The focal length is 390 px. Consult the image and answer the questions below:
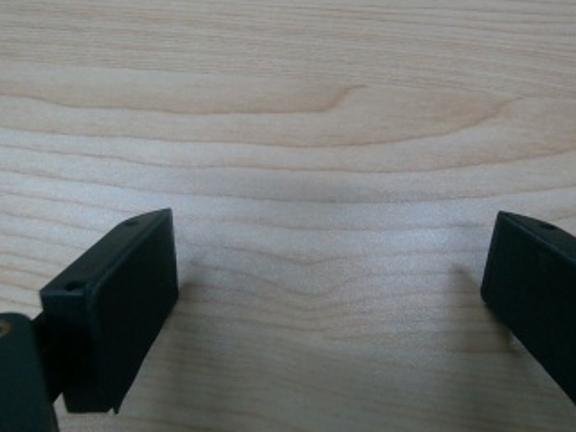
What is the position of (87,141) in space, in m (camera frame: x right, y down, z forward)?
(-0.065, -0.024, 0.126)

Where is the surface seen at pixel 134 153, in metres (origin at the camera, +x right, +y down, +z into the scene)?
(-0.048, -0.020, 0.124)

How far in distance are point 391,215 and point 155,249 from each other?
0.218 feet

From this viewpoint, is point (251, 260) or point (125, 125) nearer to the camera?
point (251, 260)

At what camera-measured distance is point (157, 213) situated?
85mm

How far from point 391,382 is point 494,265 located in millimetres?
36

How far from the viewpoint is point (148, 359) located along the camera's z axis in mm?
96

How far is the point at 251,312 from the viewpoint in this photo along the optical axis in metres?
0.101

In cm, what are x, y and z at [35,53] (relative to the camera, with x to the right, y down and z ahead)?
(-9.4, -6.1, 14.5)

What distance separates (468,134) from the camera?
0.126m

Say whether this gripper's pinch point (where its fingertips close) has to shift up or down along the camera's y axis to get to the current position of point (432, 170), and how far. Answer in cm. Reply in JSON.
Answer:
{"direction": "up", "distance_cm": 2.1}

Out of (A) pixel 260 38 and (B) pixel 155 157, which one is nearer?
(B) pixel 155 157

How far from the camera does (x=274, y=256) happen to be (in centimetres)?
10.8

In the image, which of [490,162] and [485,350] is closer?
[485,350]

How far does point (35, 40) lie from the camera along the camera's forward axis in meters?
0.148

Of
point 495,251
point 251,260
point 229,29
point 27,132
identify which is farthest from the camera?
point 229,29

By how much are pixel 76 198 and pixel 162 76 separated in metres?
0.053

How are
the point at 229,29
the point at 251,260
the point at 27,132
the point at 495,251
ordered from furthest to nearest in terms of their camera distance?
the point at 229,29, the point at 27,132, the point at 251,260, the point at 495,251

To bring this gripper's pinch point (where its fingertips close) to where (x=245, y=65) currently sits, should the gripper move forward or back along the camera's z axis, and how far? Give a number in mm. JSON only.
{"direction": "forward", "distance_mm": 28}

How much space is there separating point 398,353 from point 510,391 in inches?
1.07

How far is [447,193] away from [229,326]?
0.073 metres

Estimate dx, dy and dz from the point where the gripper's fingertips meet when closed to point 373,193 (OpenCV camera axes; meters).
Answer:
(0.016, -0.013, 0.004)

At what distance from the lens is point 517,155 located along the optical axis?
4.80 inches

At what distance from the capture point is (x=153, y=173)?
120mm

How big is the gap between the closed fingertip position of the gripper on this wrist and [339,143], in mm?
33

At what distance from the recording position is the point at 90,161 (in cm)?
12.2

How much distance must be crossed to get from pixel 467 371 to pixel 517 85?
100 mm
